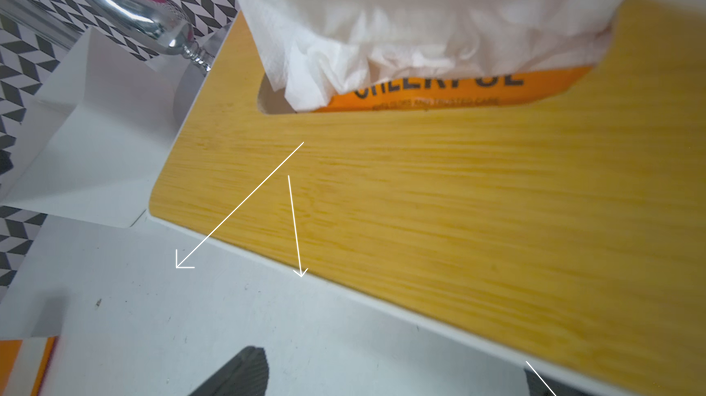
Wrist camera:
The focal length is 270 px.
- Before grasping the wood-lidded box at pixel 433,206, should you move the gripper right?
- Yes
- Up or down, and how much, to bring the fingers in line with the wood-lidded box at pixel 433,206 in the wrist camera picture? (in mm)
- Up 55 mm
